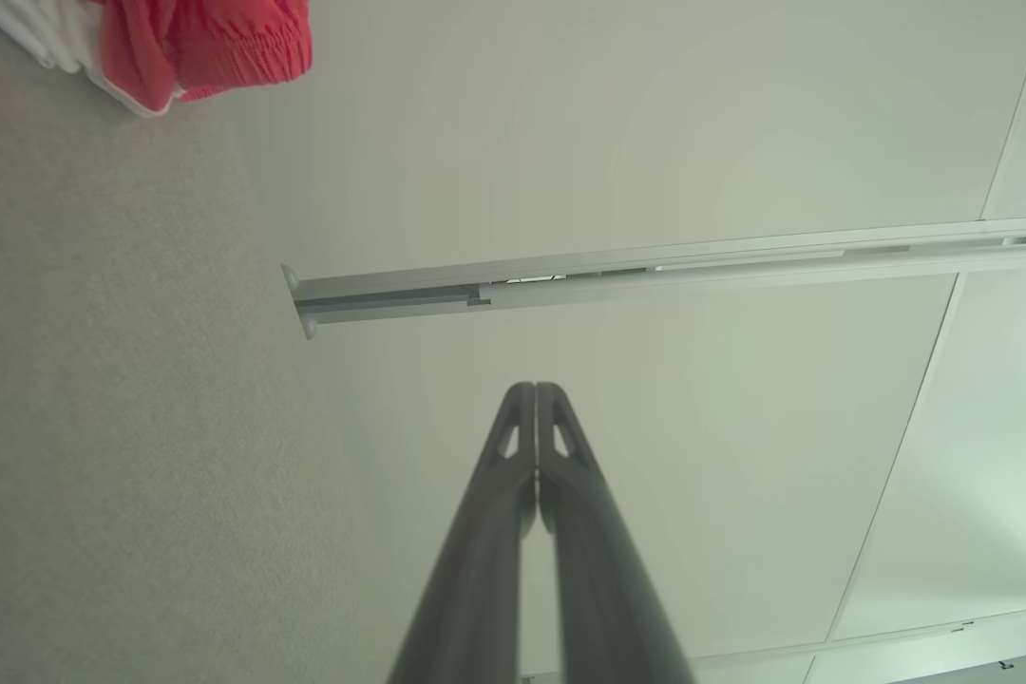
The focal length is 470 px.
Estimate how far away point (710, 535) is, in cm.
88.1
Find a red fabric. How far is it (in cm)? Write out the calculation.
Pixel: (215, 46)
Edges: (101, 55), (312, 55)
Size in pixels = 312 - 101 = 211 px
Actual size ≈ 7.8 cm
Distance = focal length × actual size / size in pixels = 470 × 7.8 / 211 = 17.4 cm
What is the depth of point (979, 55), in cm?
50.0
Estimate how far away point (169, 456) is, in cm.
20.8
